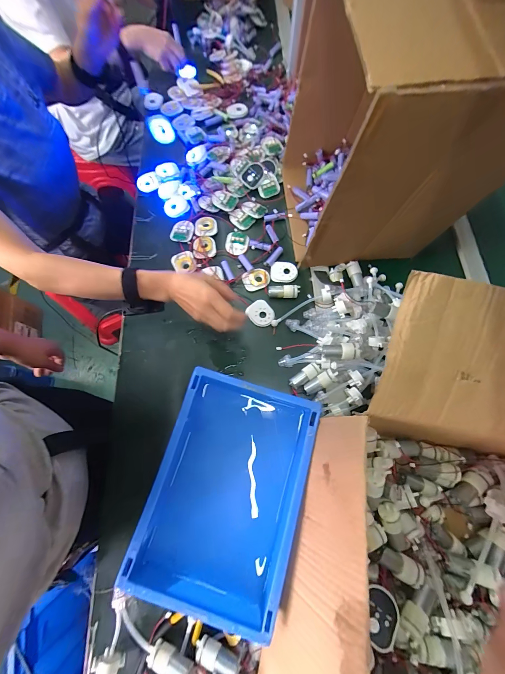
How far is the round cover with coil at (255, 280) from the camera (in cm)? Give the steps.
Edge pixels: (241, 280), (270, 280)
Actual size ≈ 6.2 cm
Apparent size = 270 - 241 = 29 px
Focal length ≈ 260 px
Depth = focal length × actual size / apparent size = 260 × 6.2 / 29 = 55.6 cm
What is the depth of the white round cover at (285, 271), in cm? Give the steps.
Edge pixels: (270, 272), (298, 272)
Actual size ≈ 6.2 cm
Apparent size = 298 - 270 = 28 px
Depth = focal length × actual size / apparent size = 260 × 6.2 / 28 = 57.6 cm
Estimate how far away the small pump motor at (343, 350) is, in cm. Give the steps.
Edge pixels: (321, 351), (361, 351)
Actual size ≈ 7.2 cm
Apparent size = 361 - 321 = 40 px
Depth = focal length × actual size / apparent size = 260 × 7.2 / 40 = 46.8 cm
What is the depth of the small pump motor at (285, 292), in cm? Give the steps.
Edge pixels: (267, 291), (300, 291)
Actual size ≈ 7.0 cm
Apparent size = 300 - 267 = 33 px
Depth = focal length × actual size / apparent size = 260 × 7.0 / 33 = 55.2 cm
